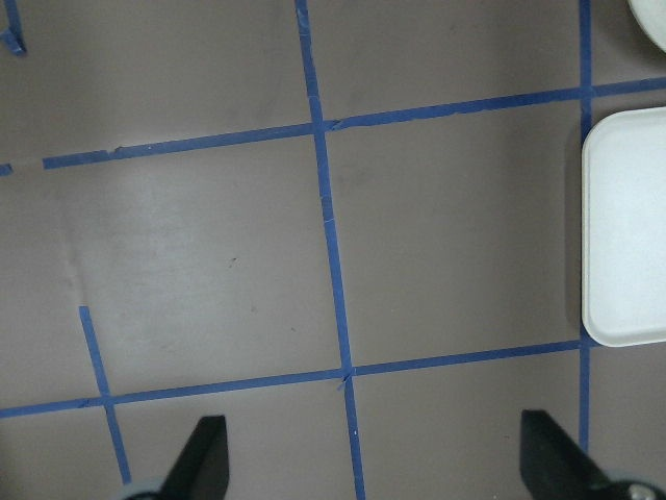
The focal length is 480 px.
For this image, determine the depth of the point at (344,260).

Approx. 46.1 cm

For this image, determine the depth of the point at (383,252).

Approx. 45.9 cm

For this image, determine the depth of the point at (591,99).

Approx. 42.7 cm

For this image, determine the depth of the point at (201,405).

Approx. 49.5 cm

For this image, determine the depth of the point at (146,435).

Approx. 50.3 cm

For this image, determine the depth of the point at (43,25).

Approx. 40.8 cm

